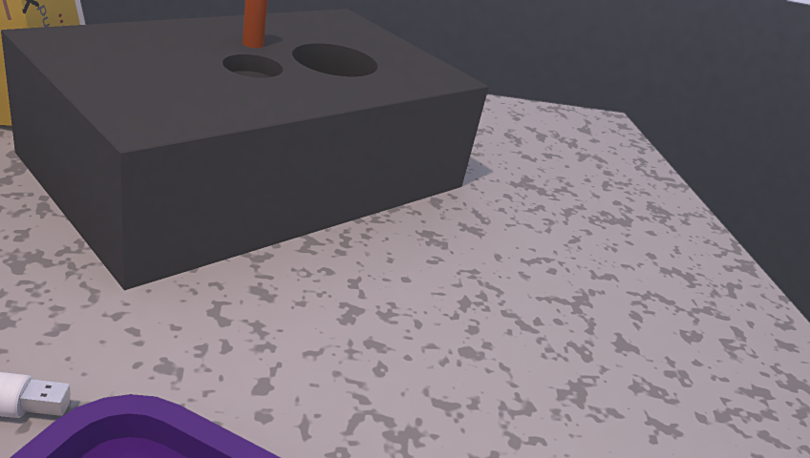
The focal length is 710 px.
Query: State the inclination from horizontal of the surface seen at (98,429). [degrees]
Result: 90
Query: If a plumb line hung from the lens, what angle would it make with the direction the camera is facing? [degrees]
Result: 58
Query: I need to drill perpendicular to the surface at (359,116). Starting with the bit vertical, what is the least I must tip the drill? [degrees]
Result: 90
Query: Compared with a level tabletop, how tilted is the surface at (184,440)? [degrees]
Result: 90
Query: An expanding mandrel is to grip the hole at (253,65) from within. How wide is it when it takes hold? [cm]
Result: 3
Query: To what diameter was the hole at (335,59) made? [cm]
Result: 4
